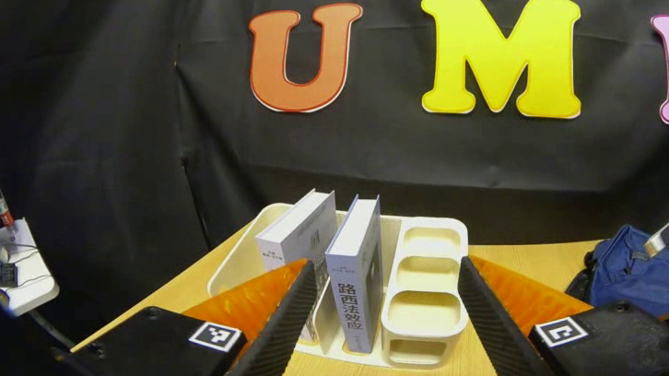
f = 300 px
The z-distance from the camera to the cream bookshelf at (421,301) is 29.9 cm.
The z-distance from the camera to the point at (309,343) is 35.3 cm.
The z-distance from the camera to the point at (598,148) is 39.5 cm.
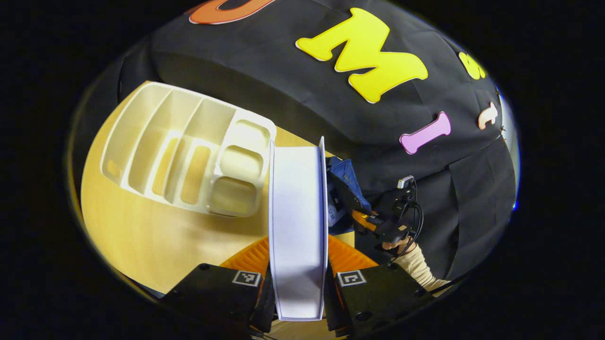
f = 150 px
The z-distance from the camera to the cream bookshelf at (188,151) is 30.4 cm.
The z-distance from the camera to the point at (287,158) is 11.3 cm.
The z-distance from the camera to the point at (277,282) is 8.1 cm.
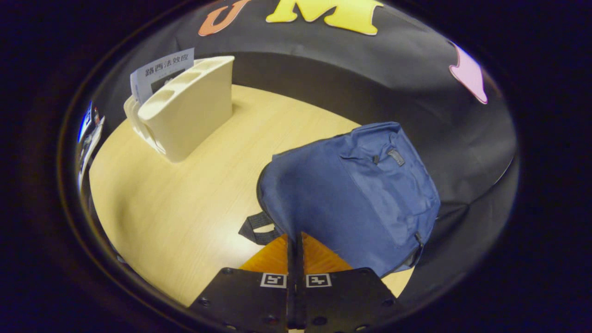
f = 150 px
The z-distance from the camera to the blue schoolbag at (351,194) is 23.3 cm.
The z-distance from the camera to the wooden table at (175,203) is 20.6 cm.
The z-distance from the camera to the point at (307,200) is 21.8 cm.
